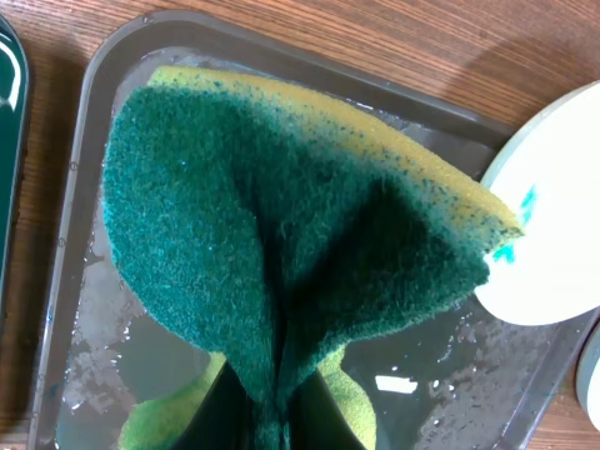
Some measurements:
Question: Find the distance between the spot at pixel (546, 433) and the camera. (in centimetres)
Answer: From the viewpoint of this photo, the spot at pixel (546, 433) is 41.3 centimetres away.

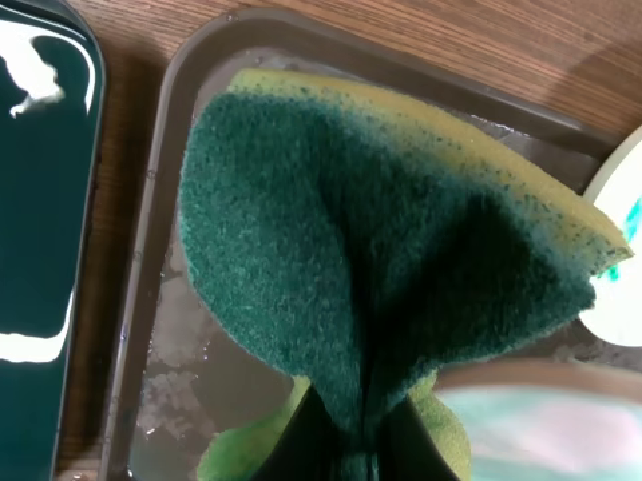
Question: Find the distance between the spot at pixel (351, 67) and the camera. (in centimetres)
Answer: From the viewpoint of this photo, the spot at pixel (351, 67) is 21.1 centimetres away.

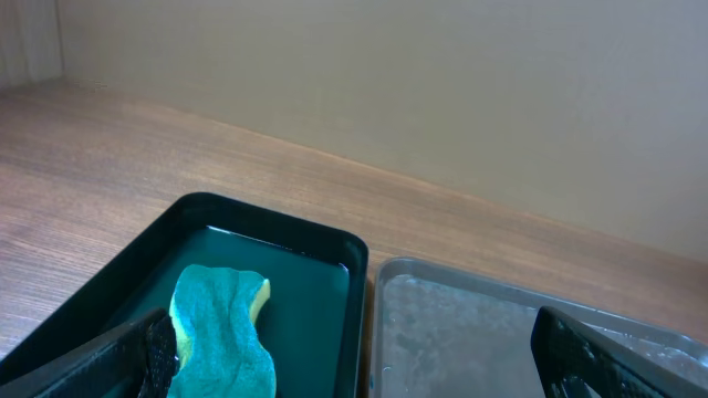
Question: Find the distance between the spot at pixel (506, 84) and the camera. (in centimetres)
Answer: From the viewpoint of this photo, the spot at pixel (506, 84) is 53.6 centimetres away.

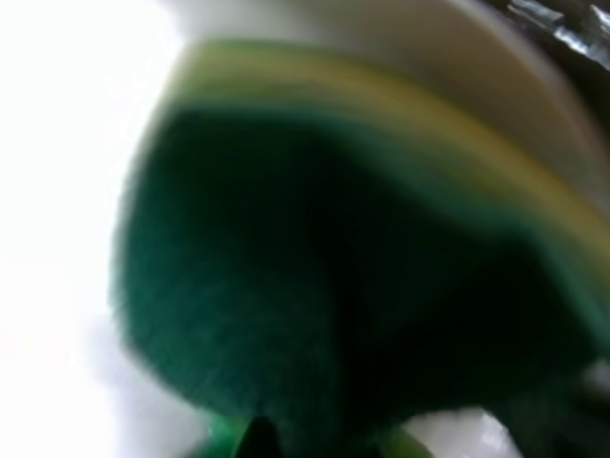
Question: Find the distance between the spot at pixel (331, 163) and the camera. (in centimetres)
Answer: From the viewpoint of this photo, the spot at pixel (331, 163) is 9.2 centimetres away.

